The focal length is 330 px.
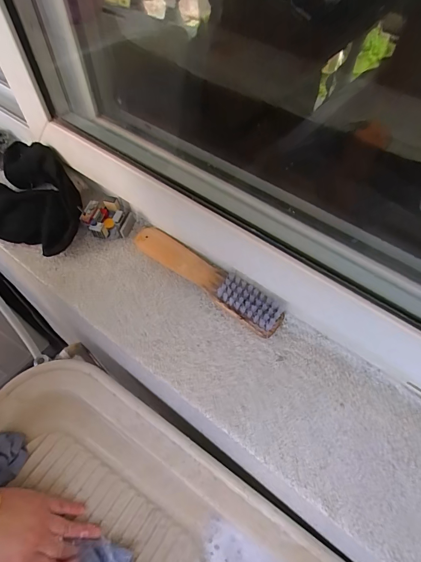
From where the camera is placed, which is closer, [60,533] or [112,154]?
[112,154]

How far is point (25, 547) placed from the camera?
1.239 feet

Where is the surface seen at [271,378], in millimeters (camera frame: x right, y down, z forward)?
(64, 102, 343)

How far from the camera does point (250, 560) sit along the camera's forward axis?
44.5 cm

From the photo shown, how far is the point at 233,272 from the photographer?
37.3 cm

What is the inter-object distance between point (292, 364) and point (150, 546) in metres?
0.335

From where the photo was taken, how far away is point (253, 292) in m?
0.353

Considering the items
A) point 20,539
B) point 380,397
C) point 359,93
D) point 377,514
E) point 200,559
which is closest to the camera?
point 377,514

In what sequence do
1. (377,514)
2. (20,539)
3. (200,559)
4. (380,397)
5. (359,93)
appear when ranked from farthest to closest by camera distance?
(359,93) > (200,559) > (20,539) > (380,397) > (377,514)

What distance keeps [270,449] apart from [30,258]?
355mm

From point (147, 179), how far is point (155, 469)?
15.96 inches

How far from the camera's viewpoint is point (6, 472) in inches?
16.65

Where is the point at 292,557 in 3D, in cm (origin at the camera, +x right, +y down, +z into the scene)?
(9.2, 31.2, 37.1)

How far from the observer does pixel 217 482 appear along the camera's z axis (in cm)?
41.0

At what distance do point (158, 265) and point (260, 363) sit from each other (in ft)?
0.552

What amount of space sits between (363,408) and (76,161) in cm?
43.3

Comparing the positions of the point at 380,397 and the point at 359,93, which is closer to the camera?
the point at 380,397

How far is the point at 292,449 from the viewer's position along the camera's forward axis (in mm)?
307

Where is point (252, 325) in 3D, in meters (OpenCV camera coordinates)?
(0.046, 0.048, 0.359)

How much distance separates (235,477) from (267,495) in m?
0.042

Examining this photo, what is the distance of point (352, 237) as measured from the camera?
0.297 m

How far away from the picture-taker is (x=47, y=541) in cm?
39.2

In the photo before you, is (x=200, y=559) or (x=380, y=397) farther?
(x=200, y=559)
